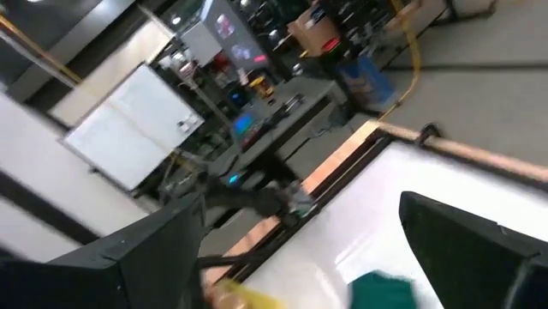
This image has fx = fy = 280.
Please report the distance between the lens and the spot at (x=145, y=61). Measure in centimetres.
About 314.4 centimetres.
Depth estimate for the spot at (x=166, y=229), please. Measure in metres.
It's 0.077 metres away.
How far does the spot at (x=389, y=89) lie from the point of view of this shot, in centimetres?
Its depth is about 285.8 centimetres.
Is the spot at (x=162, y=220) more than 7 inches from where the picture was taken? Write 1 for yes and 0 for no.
0
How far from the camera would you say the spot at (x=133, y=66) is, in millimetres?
Around 3297 millimetres.
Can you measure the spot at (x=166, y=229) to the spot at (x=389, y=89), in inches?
It's about 121.7 inches.
